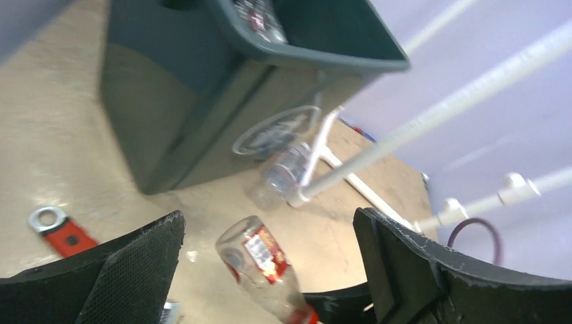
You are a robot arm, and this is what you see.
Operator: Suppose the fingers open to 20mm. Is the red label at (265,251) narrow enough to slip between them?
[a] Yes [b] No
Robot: b
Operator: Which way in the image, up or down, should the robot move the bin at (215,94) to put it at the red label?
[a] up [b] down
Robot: b
